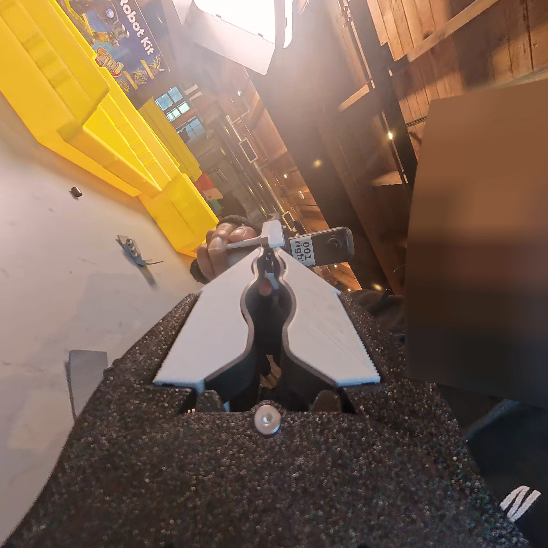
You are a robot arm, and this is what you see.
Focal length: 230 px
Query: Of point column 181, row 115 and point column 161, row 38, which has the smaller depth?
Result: point column 161, row 38
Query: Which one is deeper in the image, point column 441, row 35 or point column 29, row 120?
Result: point column 441, row 35
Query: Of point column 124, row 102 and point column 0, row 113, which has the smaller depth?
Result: point column 0, row 113
